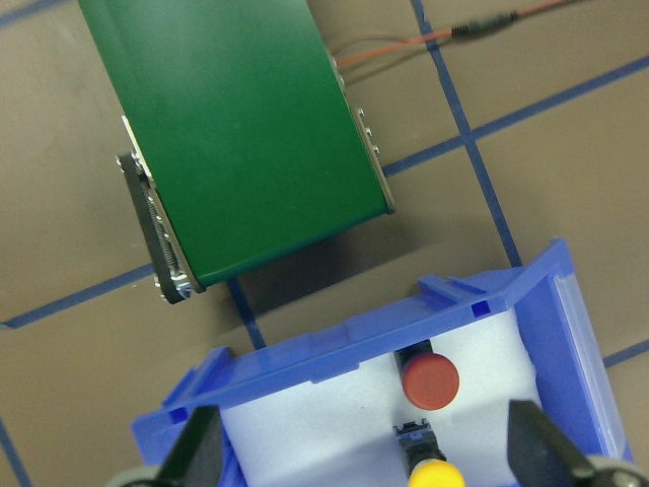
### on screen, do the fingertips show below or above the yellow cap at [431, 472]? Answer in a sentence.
In the photo, the fingertips are above the yellow cap at [431, 472].

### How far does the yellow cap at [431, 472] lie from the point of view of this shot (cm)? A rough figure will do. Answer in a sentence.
The yellow cap at [431, 472] sits about 33 cm away.

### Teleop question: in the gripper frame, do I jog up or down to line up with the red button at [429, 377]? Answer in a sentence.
To aim directly at the red button at [429, 377], the end effector must shift, in its own frame, down.

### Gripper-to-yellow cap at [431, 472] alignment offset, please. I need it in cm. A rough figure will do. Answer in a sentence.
Correction is 6 cm to the right and 12 cm down.

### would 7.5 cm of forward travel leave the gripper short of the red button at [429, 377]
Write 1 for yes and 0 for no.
1

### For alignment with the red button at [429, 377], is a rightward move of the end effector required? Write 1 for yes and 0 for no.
1

